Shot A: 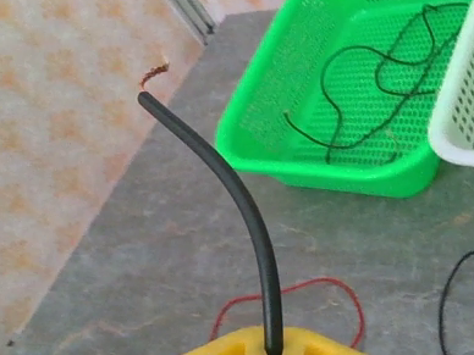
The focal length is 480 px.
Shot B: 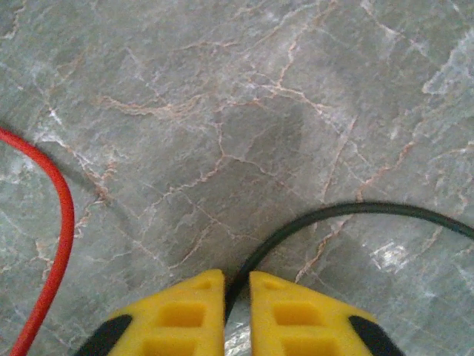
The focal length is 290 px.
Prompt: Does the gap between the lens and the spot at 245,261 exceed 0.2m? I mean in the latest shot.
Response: No

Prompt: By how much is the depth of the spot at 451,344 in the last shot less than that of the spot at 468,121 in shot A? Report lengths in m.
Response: 0.317m

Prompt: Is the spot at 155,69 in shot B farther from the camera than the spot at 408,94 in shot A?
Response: No

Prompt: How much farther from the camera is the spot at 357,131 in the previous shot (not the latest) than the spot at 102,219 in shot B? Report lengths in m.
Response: 0.474m

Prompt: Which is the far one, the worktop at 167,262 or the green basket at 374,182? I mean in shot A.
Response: The worktop

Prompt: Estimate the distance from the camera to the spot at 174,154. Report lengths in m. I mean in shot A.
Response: 0.753m

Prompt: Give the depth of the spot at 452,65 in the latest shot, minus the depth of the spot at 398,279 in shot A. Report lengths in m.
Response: -0.363m

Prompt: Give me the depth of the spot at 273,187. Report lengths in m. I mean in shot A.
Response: 0.597m

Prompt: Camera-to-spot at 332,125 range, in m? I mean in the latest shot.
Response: 0.084m

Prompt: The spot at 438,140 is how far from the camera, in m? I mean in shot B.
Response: 0.084m

